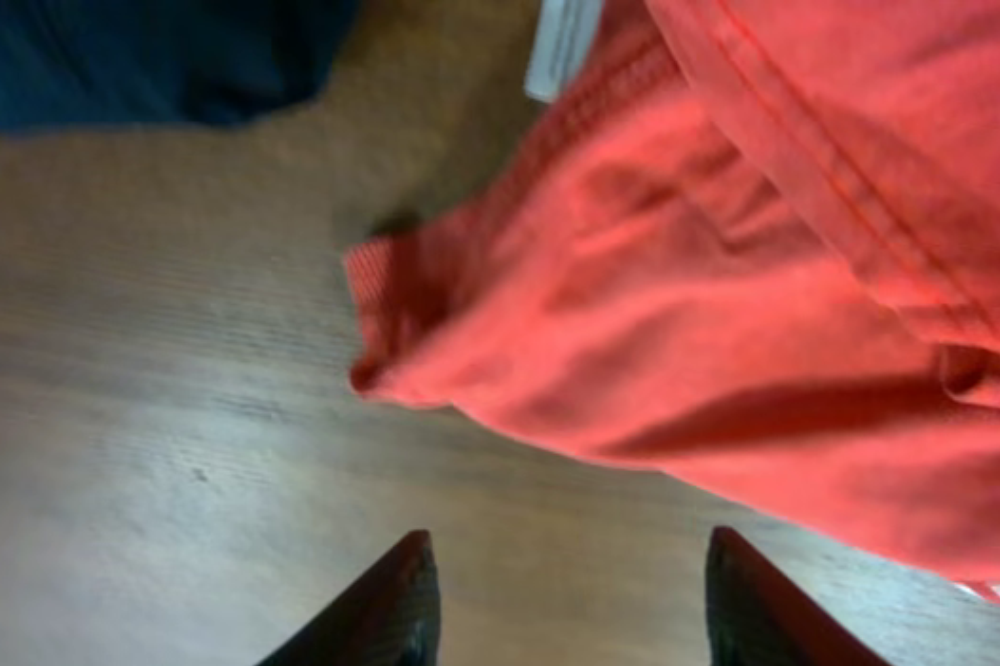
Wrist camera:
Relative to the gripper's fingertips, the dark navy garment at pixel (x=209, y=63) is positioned 6 centimetres to the left, 7 centimetres up and 4 centimetres forward.
